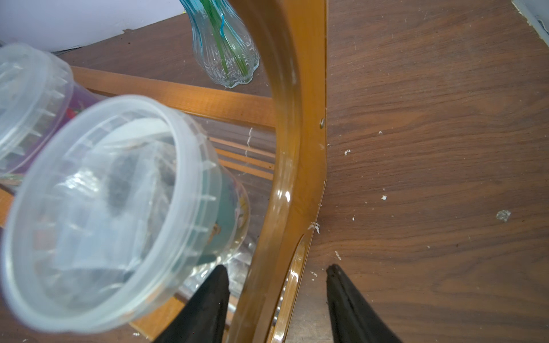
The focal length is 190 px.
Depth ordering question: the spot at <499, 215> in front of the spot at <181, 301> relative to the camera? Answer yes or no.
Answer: No.
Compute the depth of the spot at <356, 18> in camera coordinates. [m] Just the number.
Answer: 0.338
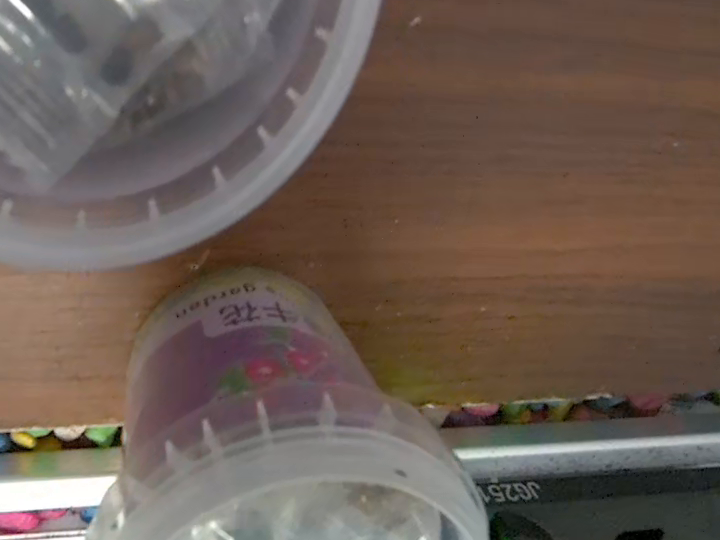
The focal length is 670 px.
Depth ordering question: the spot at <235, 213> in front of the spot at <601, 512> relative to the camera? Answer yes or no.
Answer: Yes.
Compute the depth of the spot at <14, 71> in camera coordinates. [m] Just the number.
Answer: 0.069
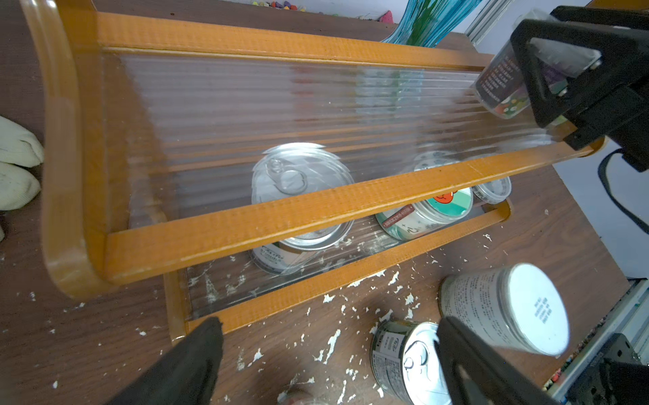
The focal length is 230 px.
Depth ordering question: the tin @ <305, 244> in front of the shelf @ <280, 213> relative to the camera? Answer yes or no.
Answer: No.
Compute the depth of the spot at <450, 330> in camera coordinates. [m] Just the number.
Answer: 0.086
